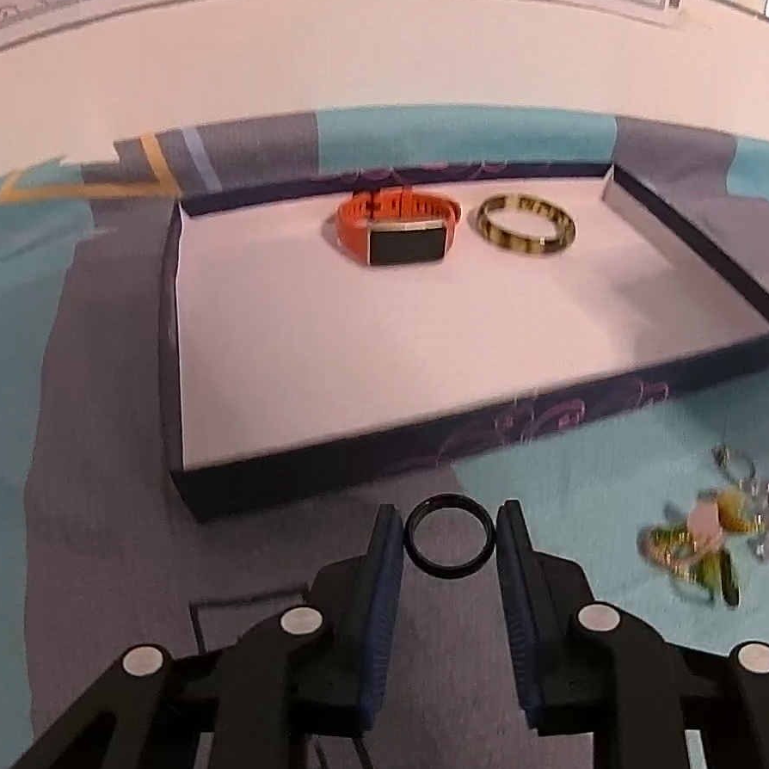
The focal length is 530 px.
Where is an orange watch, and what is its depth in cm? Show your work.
Pixel: (391, 224)
Edge pixels: (336, 229), (458, 222)
Size in pixels = √((458 - 336)² + (229 - 222)²) = 122 px
Actual size ≈ 6.4 cm
Distance from the camera = focal length · actual size / size in pixels = 530 · 6.4 / 122 = 27.8 cm
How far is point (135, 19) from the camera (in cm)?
23.7
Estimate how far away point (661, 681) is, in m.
0.063
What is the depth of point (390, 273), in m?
0.269
